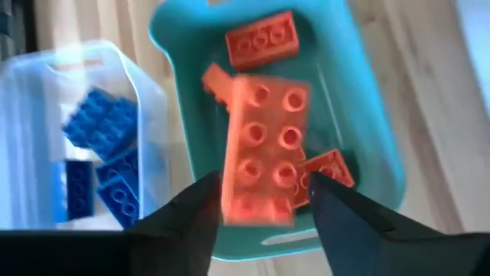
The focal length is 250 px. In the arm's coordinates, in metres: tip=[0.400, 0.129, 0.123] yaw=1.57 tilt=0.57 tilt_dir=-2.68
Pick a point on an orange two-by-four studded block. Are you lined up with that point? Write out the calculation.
Orange two-by-four studded block: pixel (269, 100)
Spot straight below the gripper: (270, 183)
Error right in the image ~ 0.002 m
Error up in the image ~ 0.037 m
Image right, in the arm's axes = (cos(yaw), sin(yaw)) = (cos(1.57), sin(1.57)) = (0.001, 1.000)
Image up, in the arm's axes = (-sin(yaw), cos(yaw)) = (-1.000, 0.001)
Move = error right * image right + error up * image up = 0.002 * (0.001, 1.000) + 0.037 * (-1.000, 0.001) = (-0.037, 0.002) m
New position = tip + move = (0.400, 0.129) + (-0.037, 0.002) = (0.363, 0.131) m
Distance to move = sqrt((-0.037)**2 + 0.002**2) = 0.037 m
Lined up (within 0.02 m)? 0.037 >= 0.02, so no
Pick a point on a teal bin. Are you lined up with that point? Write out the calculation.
Teal bin: pixel (349, 127)
Spot straight below the gripper: (270, 183)
Error right in the image ~ 0.049 m
Error up in the image ~ 0.047 m
Image right, in the arm's axes = (cos(yaw), sin(yaw)) = (cos(1.57), sin(1.57)) = (0.001, 1.000)
Image up, in the arm's axes = (-sin(yaw), cos(yaw)) = (-1.000, 0.001)
Move = error right * image right + error up * image up = 0.049 * (0.001, 1.000) + 0.047 * (-1.000, 0.001) = (-0.047, 0.049) m
New position = tip + move = (0.400, 0.129) + (-0.047, 0.049) = (0.353, 0.178) m
Distance to move = sqrt((-0.047)**2 + 0.049**2) = 0.068 m
Lined up (within 0.02 m)? 0.068 >= 0.02, so no
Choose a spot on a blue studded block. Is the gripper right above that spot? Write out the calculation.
Blue studded block: pixel (97, 103)
Spot straight below the gripper: (270, 183)
Error right in the image ~ -0.205 m
Error up in the image ~ 0.084 m
Image right, in the arm's axes = (cos(yaw), sin(yaw)) = (cos(1.57), sin(1.57)) = (0.001, 1.000)
Image up, in the arm's axes = (-sin(yaw), cos(yaw)) = (-1.000, 0.001)
Move = error right * image right + error up * image up = -0.205 * (0.001, 1.000) + 0.084 * (-1.000, 0.001) = (-0.084, -0.205) m
New position = tip + move = (0.400, 0.129) + (-0.084, -0.205) = (0.316, -0.076) m
Distance to move = sqrt((-0.084)**2 + (-0.205)**2) = 0.222 m
Lined up (within 0.02 m)? 0.222 >= 0.02, so no
